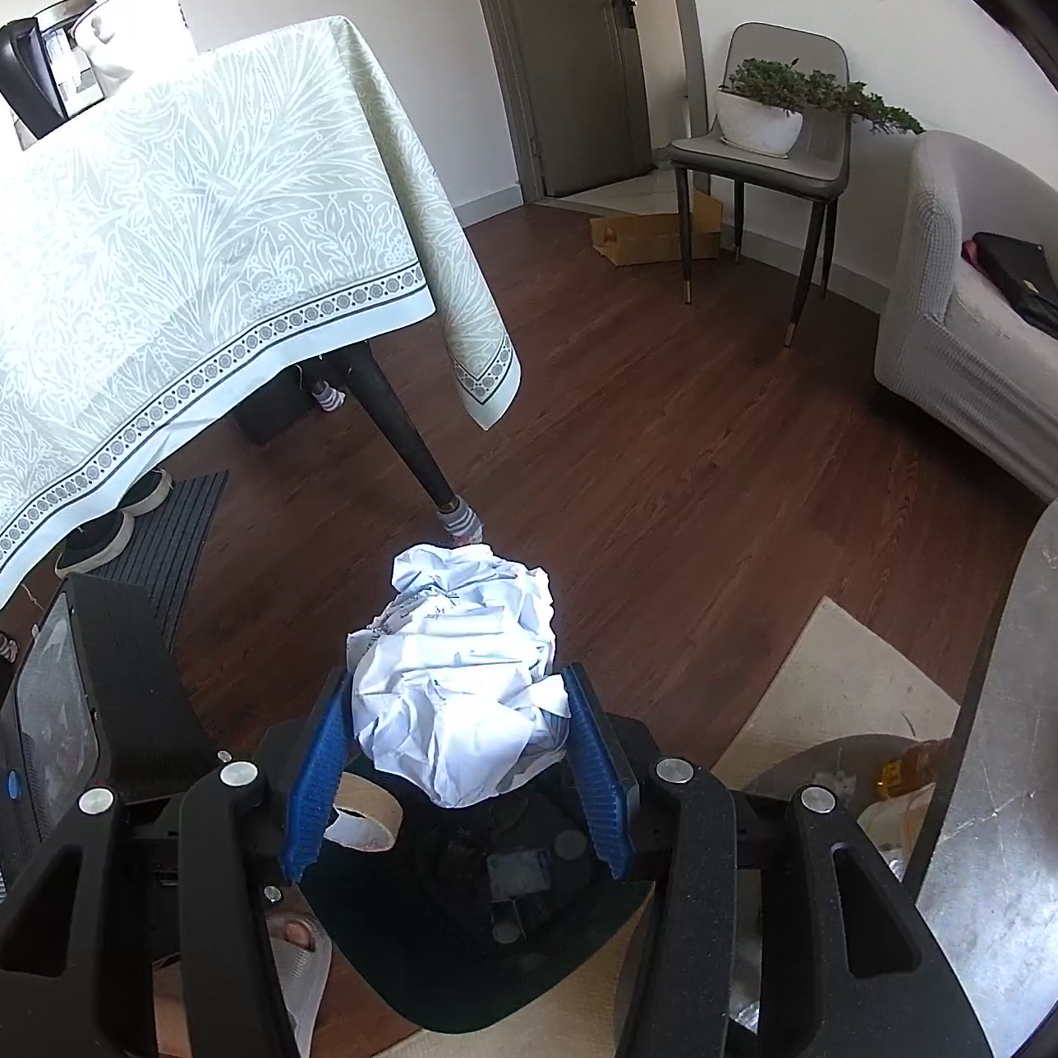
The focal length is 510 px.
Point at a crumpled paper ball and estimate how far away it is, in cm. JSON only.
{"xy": [462, 681], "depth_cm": 9.9}
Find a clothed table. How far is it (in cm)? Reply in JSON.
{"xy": [88, 278], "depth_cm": 24.1}
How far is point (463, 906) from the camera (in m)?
0.480
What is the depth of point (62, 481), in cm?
30.8
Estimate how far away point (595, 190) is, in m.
1.830
